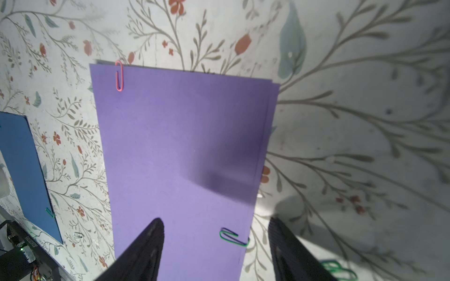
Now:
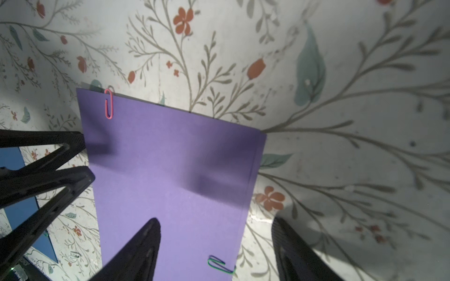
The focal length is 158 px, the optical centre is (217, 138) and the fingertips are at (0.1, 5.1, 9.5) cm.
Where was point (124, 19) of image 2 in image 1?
[125, 3]
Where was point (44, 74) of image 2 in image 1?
[54, 59]
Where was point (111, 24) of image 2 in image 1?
[113, 8]
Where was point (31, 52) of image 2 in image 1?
[43, 39]
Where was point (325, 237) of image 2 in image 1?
[308, 210]
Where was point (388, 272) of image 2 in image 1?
[368, 244]
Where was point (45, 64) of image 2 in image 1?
[55, 50]
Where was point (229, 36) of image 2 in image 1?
[218, 14]
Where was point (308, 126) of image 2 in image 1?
[291, 98]
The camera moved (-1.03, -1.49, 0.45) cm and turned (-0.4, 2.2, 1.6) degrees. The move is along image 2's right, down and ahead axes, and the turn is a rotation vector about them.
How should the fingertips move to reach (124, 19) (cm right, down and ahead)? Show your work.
Same point in image 1: (125, 3)
Lens distortion: small
Without the rotation = (125, 3) rotated by (0.4, -2.2, -1.6) degrees = (112, 1)
Parallax in y = 1 - 19 = -18 px
Pixels from centre = 1 - 138 = -137 px
Depth = (focal length · move down - pixels from centre · move ahead) / parallax = (158 · (-1.49) - (-137) · 0.45) / (-18) = (-235.42 - (-61.65)) / (-18) = -173.77 / (-18) = 9.7 cm
Right of the camera ≈ -5.8 cm
Down from the camera ≈ -6.8 cm
Offset = (right, down, depth) - fingertips = (-5.8, -6.8, 9.7) - (0.1, 5.1, 9.5) = (-5.9, -11.9, 0.2) cm
If I closed now, would that point be between the fingertips? no
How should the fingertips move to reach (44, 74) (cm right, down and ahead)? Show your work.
Same point in image 1: (54, 59)
Lens distortion: small, but non-square pixels can throw off triangulation
Depth by eye ≈ 14.7 cm
Right of the camera ≈ -16.2 cm
Down from the camera ≈ -5.6 cm
Offset = (right, down, depth) - fingertips = (-16.2, -5.6, 14.7) - (0.1, 5.1, 9.5) = (-16.3, -10.7, 5.2) cm
If I closed now, would that point be between the fingertips? no
